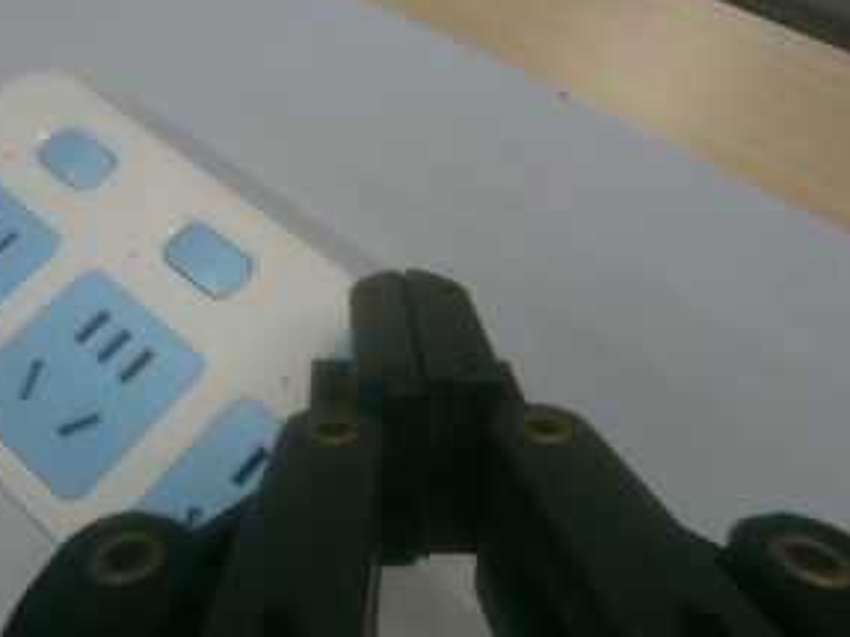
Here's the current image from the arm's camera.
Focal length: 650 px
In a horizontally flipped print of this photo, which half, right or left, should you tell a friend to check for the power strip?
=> right
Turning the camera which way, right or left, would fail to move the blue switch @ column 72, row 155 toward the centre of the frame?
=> right
